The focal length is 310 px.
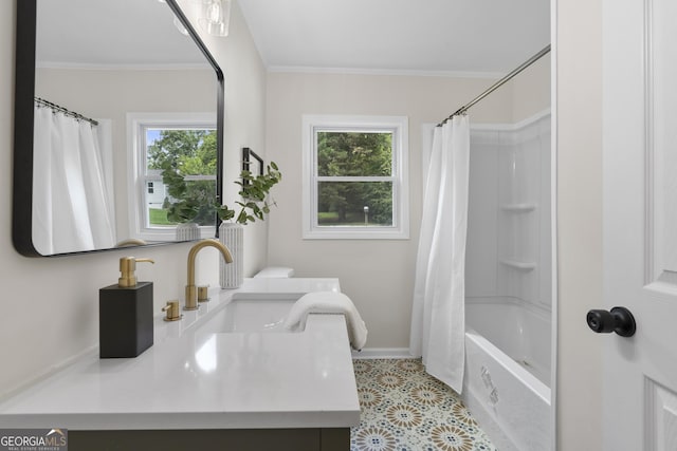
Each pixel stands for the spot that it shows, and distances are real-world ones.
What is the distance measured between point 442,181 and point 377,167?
69cm

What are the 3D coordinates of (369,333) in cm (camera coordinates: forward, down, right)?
(274, 94, 27)

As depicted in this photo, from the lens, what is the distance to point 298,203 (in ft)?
8.93

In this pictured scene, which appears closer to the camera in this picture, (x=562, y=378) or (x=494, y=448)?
(x=562, y=378)

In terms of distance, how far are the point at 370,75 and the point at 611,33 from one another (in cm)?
214

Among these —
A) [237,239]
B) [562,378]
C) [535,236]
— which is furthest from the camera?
[535,236]

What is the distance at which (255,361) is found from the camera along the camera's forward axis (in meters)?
0.64

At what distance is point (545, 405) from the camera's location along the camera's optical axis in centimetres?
131

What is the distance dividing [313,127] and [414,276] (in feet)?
5.19

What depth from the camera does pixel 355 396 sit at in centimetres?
51

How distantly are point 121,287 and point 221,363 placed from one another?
266 mm

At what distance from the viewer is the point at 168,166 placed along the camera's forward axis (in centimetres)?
103

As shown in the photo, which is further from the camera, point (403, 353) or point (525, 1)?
point (403, 353)

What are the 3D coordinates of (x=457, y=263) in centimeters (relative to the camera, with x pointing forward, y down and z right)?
(213, 26, 81)

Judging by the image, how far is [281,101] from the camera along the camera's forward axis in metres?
2.72

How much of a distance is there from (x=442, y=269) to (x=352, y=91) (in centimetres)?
168

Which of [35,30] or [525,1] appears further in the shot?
[525,1]

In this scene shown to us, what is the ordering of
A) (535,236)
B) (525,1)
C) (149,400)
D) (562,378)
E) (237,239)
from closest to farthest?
(149,400)
(562,378)
(237,239)
(525,1)
(535,236)

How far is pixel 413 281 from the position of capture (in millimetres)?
2760

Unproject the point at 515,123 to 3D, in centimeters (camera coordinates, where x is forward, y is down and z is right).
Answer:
(273, -89, 154)

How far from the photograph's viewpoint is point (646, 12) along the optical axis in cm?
72

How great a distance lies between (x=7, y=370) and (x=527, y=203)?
2.99 m

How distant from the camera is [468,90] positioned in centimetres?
278
